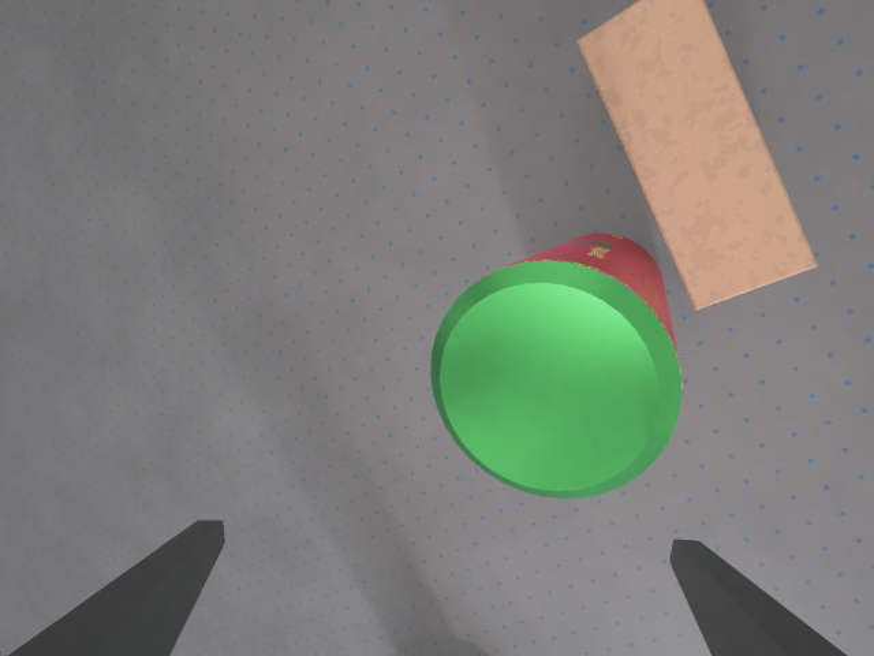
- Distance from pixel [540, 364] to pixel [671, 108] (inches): 4
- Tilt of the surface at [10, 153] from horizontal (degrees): 0
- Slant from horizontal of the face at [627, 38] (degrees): 0
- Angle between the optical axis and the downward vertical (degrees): 26
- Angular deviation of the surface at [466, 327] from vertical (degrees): 89
